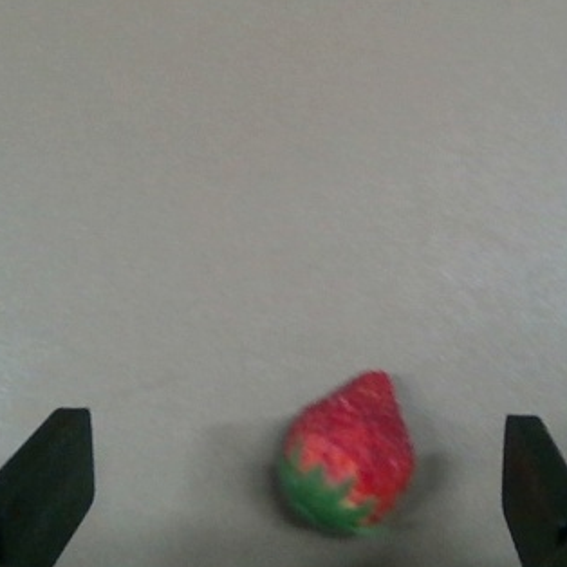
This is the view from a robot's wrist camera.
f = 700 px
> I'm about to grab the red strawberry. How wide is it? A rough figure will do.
Somewhere near 0.03 meters.
